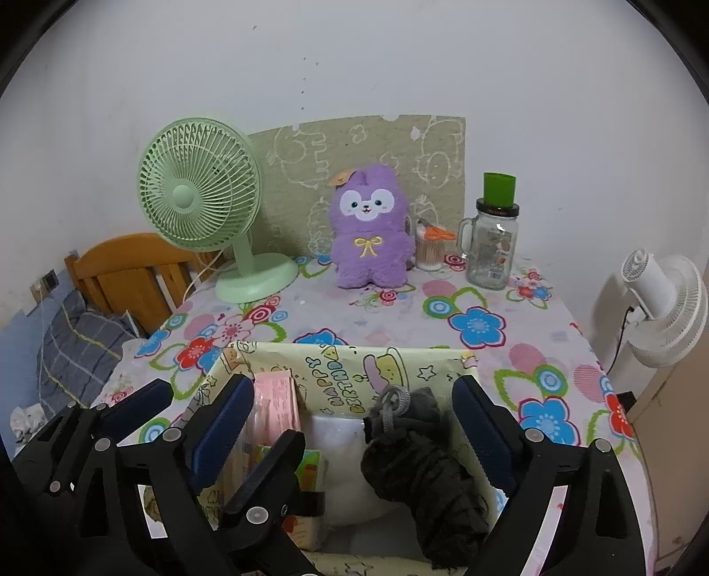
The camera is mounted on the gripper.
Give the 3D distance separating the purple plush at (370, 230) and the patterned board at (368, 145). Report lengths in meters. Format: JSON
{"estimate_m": 0.183}
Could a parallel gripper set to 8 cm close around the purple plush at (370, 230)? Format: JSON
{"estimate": false}
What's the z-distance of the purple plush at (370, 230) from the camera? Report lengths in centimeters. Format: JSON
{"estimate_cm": 42.4}
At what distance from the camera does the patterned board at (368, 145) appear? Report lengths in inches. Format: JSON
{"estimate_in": 17.8}
